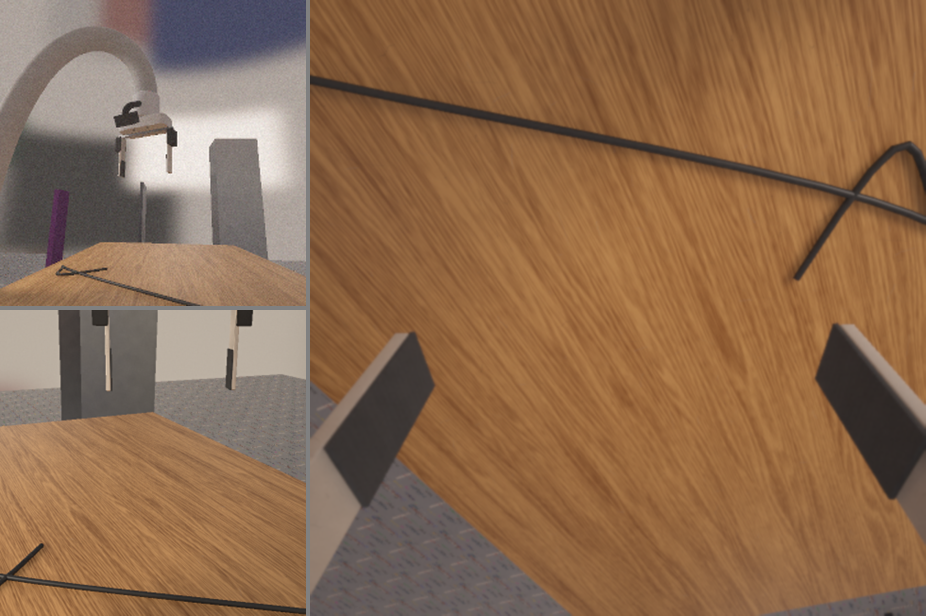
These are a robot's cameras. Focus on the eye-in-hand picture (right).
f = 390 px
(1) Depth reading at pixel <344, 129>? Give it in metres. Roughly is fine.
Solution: 0.28
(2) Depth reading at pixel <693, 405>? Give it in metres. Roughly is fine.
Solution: 0.41
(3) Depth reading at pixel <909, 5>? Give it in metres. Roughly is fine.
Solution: 0.24
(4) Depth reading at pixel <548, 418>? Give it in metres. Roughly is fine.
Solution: 0.42
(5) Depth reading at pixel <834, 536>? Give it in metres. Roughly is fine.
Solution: 0.52
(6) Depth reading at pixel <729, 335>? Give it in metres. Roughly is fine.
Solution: 0.36
